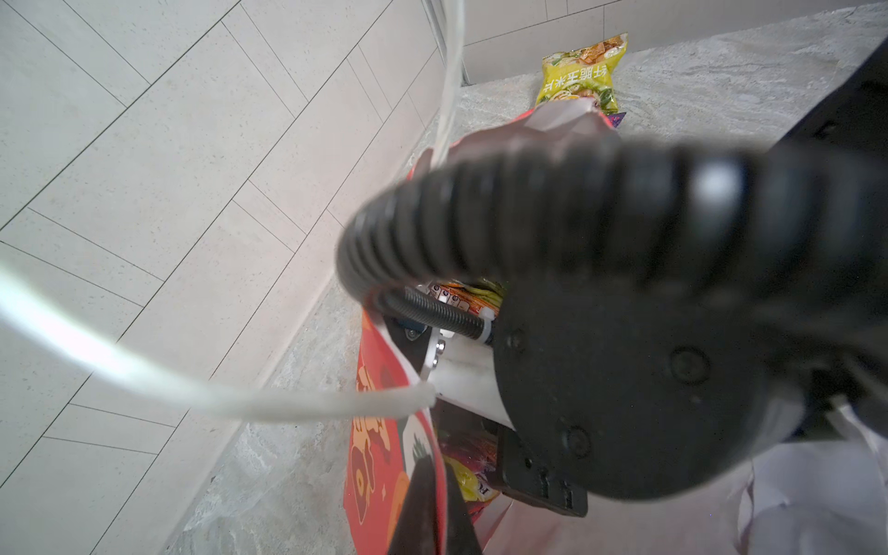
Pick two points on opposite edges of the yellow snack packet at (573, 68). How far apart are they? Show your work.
Real size ≈ 11.6 cm
Opposite edges: (542, 64), (611, 73)
Size in pixels = sqrt((611 - 542)^2 + (73 - 64)^2) = 70 px
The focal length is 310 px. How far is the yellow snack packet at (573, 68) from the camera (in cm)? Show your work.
Distance = focal length * real size / size in pixels = 310 * 11.6 / 70 = 51.4 cm
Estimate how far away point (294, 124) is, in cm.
51.0
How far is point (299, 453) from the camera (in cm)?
41.8
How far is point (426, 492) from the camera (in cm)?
7.6
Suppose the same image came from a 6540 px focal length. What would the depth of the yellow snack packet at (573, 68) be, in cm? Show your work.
Distance = focal length * real size / size in pixels = 6540 * 11.6 / 70 = 1083.8 cm
